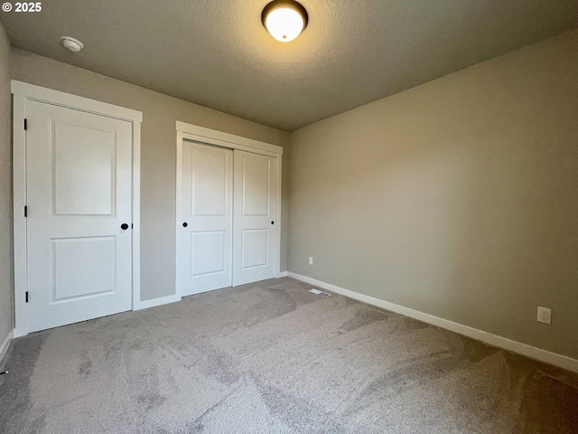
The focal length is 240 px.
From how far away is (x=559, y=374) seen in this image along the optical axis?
66.4 inches

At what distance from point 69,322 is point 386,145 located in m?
3.79

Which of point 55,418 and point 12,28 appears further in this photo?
point 12,28

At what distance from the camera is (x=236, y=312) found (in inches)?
104

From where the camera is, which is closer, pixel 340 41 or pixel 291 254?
pixel 340 41

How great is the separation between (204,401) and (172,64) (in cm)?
268

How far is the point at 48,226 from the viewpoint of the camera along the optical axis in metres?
2.19

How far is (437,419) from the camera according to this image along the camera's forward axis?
129cm

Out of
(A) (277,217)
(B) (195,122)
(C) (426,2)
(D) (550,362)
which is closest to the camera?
(C) (426,2)

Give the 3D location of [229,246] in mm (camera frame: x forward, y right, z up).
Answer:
(3512, -871, -432)

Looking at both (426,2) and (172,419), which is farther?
(426,2)

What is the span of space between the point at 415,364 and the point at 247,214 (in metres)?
2.73

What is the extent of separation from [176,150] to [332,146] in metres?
2.08

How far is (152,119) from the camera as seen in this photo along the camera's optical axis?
2717mm

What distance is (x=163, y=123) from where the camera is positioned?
2.79 m

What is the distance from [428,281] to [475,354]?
72cm

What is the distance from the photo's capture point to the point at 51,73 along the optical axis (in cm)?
217

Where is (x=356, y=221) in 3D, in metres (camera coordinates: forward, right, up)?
(3.12, 0.88, -0.05)

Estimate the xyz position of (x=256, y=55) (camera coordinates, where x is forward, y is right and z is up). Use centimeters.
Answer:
(206, -28, 139)

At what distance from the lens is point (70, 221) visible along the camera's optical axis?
2.29m

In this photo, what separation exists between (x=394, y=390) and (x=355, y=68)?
102 inches

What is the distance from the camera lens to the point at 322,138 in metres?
3.57

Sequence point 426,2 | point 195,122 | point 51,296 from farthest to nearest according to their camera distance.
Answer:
point 195,122
point 51,296
point 426,2
